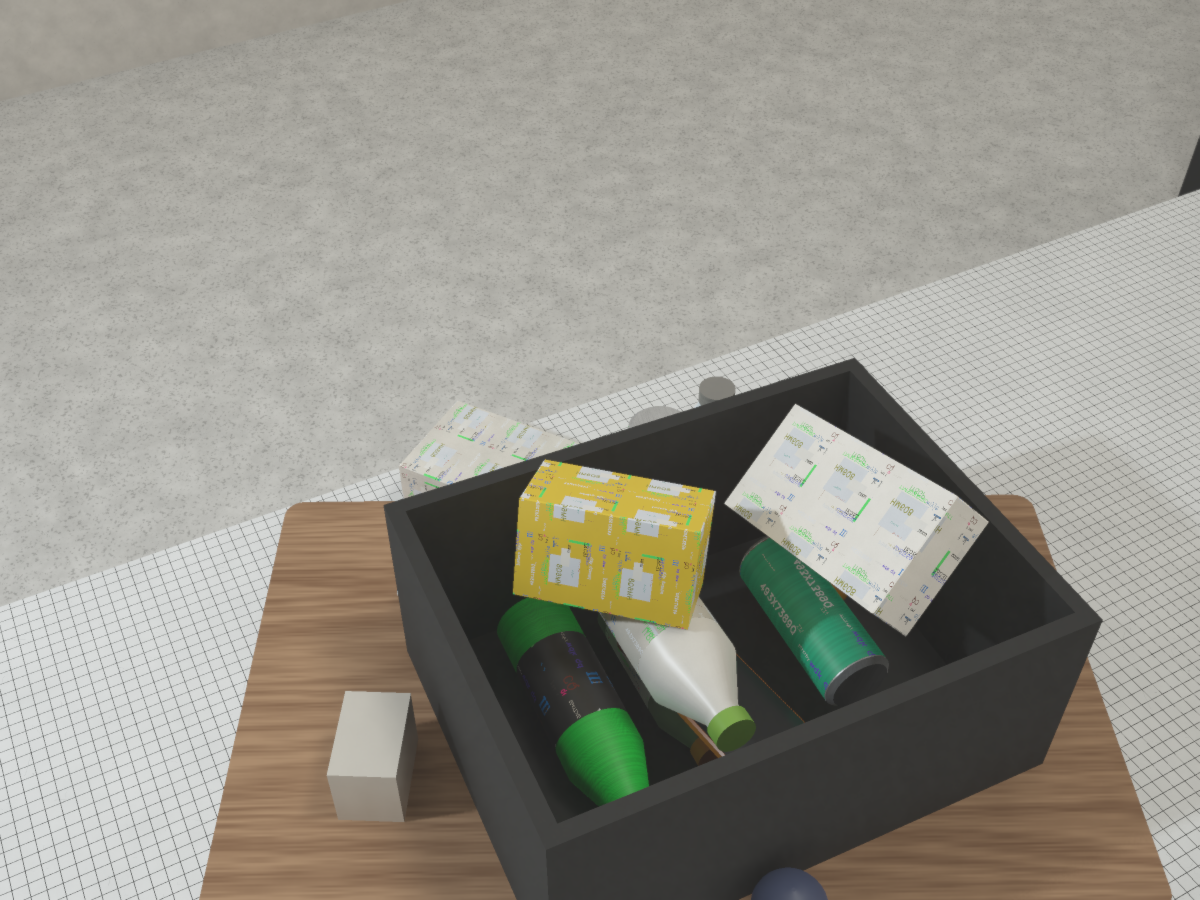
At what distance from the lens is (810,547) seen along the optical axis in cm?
90.3

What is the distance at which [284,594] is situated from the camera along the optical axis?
1095 mm

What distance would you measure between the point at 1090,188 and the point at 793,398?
80.35 inches

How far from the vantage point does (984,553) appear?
3.091 feet

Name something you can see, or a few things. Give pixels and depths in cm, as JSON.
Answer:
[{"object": "bottle", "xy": [574, 700], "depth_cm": 94.0}, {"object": "box", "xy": [613, 543], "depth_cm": 87.7}]

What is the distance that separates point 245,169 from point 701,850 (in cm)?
235.7

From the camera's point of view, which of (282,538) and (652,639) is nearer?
(652,639)

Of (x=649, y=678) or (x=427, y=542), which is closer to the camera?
(x=649, y=678)

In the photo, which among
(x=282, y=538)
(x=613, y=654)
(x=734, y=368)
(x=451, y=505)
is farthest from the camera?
(x=734, y=368)

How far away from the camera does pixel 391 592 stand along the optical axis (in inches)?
43.18

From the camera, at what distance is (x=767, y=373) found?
130.6 centimetres

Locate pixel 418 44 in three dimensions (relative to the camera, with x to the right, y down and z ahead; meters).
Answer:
(-0.458, -1.024, 3.278)

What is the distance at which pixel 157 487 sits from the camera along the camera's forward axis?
2.132 m

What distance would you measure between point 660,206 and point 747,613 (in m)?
1.786

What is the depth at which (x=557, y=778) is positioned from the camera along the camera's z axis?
3.158 ft

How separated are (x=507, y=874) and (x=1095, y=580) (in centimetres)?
56.0

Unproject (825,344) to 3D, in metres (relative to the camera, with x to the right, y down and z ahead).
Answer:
(0.233, -0.109, 1.340)

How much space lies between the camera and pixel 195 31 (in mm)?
3211
